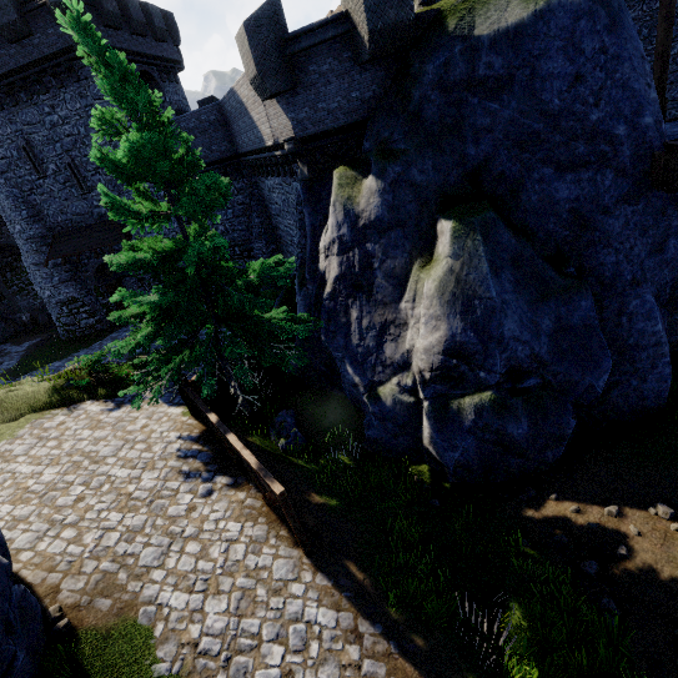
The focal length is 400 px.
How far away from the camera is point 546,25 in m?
9.38

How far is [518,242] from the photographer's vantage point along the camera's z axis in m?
9.47

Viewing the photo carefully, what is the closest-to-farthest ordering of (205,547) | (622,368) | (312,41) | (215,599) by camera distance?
(215,599), (205,547), (622,368), (312,41)

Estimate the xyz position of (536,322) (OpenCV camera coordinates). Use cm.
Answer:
(455, -38, 928)

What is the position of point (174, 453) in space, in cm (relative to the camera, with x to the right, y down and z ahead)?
(-446, 311, 1077)

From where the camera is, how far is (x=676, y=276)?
34.9 ft

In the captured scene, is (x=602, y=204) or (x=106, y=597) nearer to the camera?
(x=106, y=597)

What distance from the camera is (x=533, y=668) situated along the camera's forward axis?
6.53 m

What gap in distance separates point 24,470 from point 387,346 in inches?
408

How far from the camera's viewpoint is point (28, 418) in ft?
41.9

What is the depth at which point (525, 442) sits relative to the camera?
947 cm

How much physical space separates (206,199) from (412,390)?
7159mm

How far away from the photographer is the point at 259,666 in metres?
6.70

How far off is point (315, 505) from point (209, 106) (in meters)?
20.7

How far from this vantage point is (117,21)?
21006 millimetres

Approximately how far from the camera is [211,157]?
22.3 m

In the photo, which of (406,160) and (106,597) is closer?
(106,597)

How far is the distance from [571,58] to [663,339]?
282 inches

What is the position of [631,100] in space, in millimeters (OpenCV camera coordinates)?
(6943, -5672, 9576)

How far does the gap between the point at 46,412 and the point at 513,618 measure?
1428cm

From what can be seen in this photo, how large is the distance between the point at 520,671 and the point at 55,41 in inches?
1126

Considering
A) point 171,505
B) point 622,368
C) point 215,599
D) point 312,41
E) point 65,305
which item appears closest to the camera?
point 215,599
